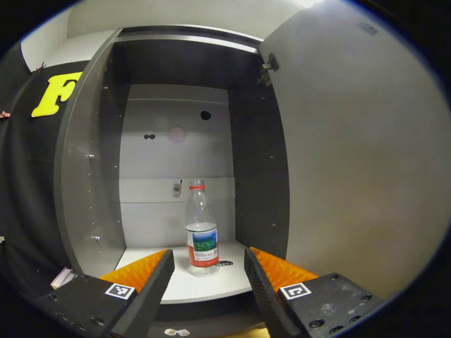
What's the actual width across the bottle at (201, 230)? I need it in cm. Digits only. 5.8
Depth estimate for the white shelf at (199, 284), please. I need it in cm. Digits only. 25.2
Where along the depth axis is the bottle at (201, 230), counting from the camera? I need it in cm. Digits only. 28.9
How much distance separates the camera from the cabinet at (95, 180)? I need it in cm. Digits only. 25.9
